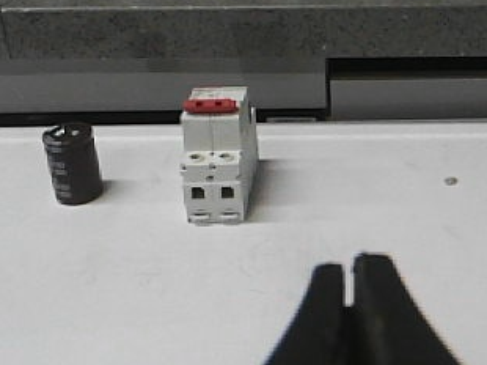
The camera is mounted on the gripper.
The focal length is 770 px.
Give me a length estimate for the small dark cylinder located at column 69, row 142. Use inches. -> 2
